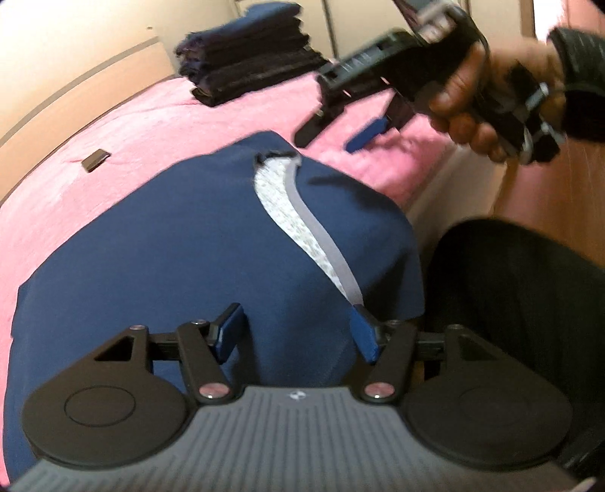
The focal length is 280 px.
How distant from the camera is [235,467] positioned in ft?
0.13

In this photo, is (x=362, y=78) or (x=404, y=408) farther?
(x=362, y=78)

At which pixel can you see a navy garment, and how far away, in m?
(180, 249), 0.242 m

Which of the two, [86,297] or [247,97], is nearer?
[86,297]

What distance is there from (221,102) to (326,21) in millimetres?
1422

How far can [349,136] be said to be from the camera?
0.37m

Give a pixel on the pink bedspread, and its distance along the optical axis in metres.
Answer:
(114, 158), 0.615 metres

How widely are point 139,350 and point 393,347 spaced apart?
0.267ft

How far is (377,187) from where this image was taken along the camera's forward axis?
281 mm

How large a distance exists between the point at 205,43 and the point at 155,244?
549 mm

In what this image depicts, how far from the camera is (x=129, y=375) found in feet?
0.20

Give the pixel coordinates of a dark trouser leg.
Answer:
(521, 302)

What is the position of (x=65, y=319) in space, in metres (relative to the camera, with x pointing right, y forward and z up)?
(-0.250, 0.218, -0.082)

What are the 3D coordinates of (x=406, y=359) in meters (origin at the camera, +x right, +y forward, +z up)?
(0.032, 0.074, -0.034)

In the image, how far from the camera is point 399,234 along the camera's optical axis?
20.6 centimetres

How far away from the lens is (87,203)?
46.8cm

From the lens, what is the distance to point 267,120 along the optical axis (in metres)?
0.49

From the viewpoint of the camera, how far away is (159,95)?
44.38 inches

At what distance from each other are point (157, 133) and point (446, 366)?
781 mm

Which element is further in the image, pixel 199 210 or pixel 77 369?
pixel 199 210
